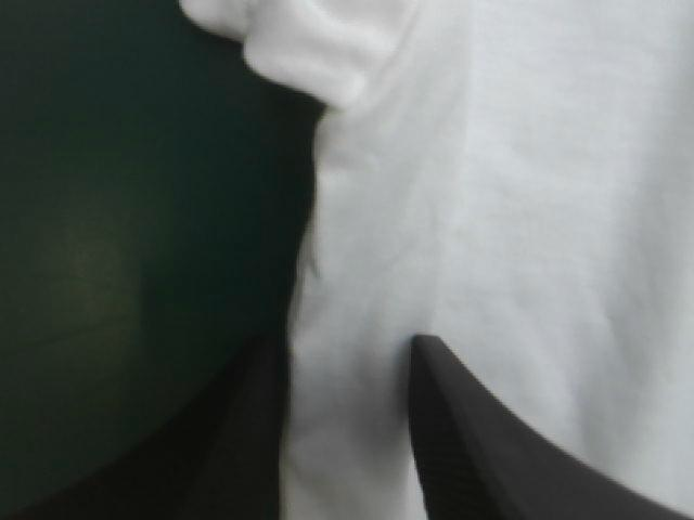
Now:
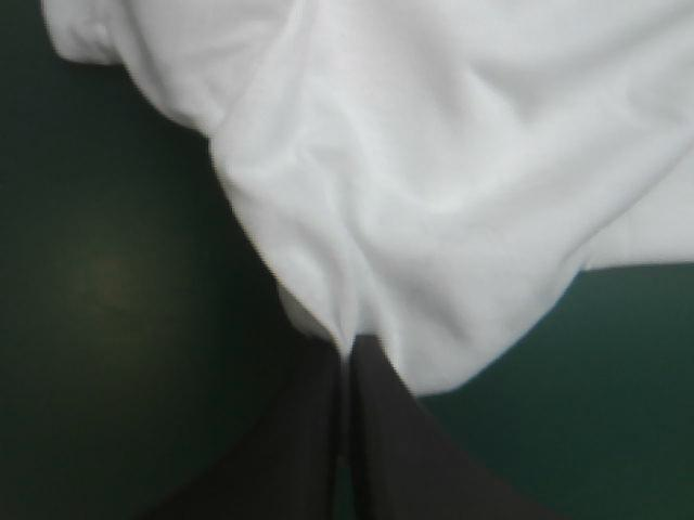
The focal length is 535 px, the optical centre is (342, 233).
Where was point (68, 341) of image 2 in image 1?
out of view
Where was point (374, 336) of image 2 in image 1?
moved
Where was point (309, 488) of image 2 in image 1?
on the gripper
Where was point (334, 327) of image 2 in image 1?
moved
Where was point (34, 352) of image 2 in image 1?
out of view
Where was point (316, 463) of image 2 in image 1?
on the gripper
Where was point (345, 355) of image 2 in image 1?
on the gripper
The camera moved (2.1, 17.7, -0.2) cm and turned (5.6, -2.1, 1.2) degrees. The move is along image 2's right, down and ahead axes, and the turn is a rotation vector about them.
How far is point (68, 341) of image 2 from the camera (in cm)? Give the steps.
Match in image 1: out of view, so can't triangulate
Depth ≈ 15.5 cm
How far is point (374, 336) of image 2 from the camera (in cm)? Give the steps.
Match in image 1: it moved, so can't triangulate
Depth ≈ 11.6 cm
